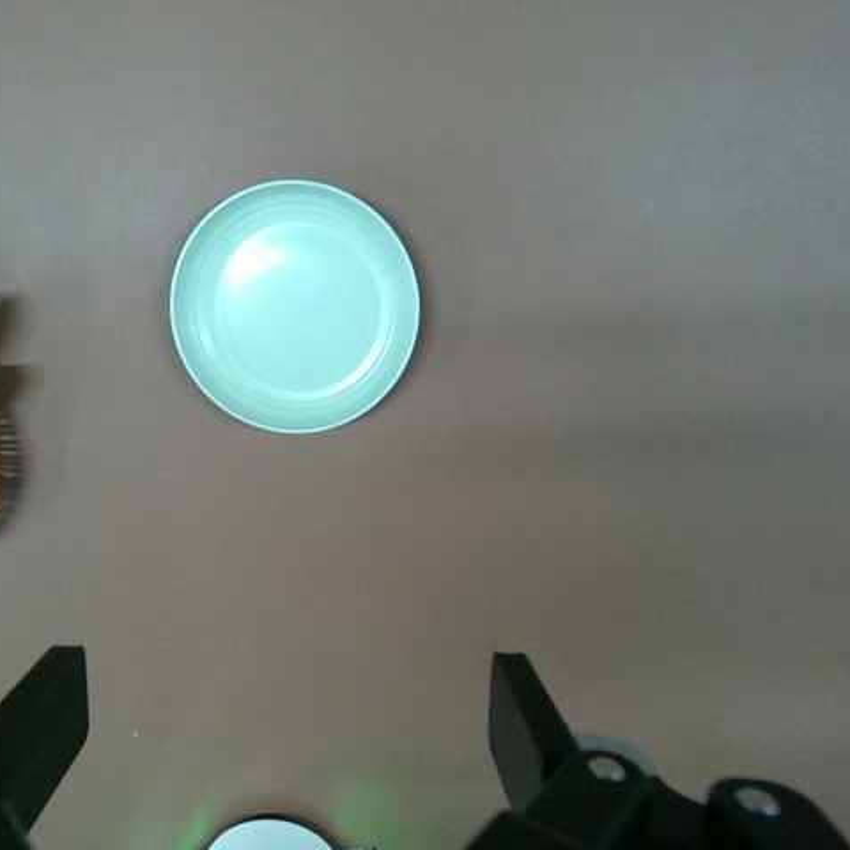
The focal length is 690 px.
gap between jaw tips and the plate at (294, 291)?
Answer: 0.436 m, roughly.
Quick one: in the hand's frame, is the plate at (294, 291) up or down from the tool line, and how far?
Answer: The gripper should go 0.142 m up.
